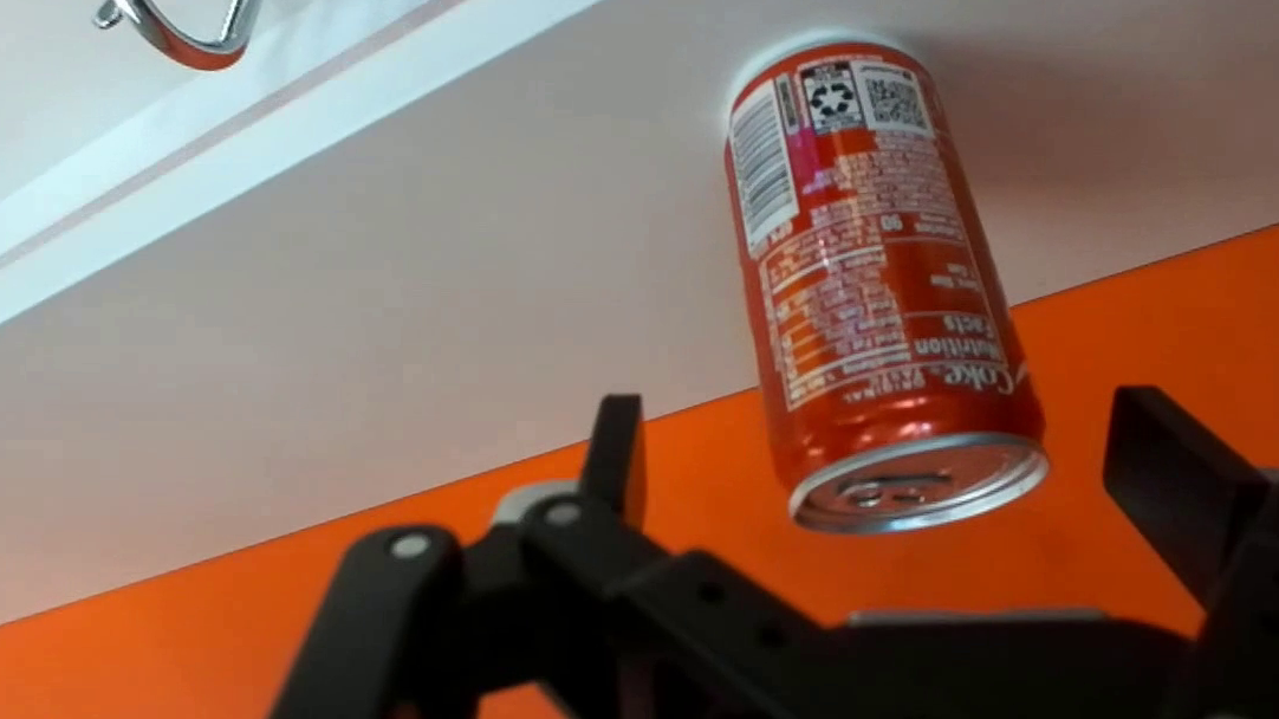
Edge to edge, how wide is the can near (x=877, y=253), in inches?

2.0 in

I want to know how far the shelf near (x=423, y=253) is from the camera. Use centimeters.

26.4 cm

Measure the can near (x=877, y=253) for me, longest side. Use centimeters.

11.3 cm

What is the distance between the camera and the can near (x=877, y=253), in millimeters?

170 mm

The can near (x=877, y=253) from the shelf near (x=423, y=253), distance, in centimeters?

15.3 cm

